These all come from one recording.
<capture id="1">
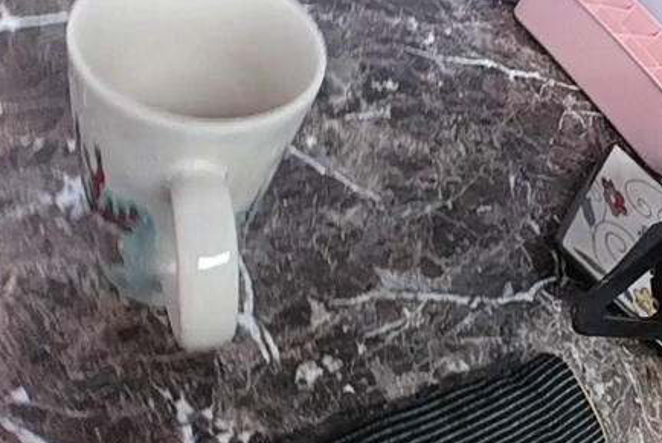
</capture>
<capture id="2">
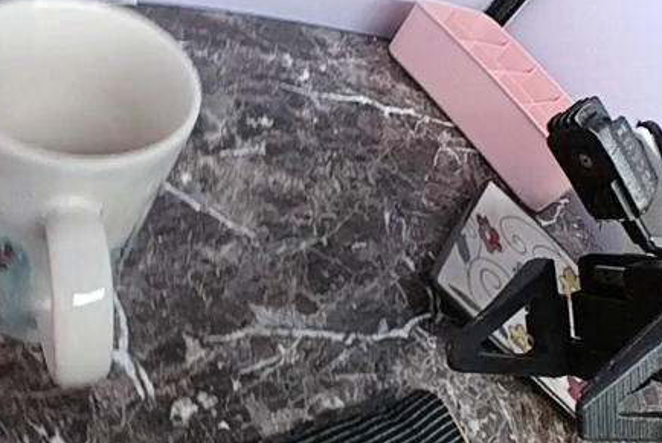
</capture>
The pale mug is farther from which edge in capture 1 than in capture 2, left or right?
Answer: left
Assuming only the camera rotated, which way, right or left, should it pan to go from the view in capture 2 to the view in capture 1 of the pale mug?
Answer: left
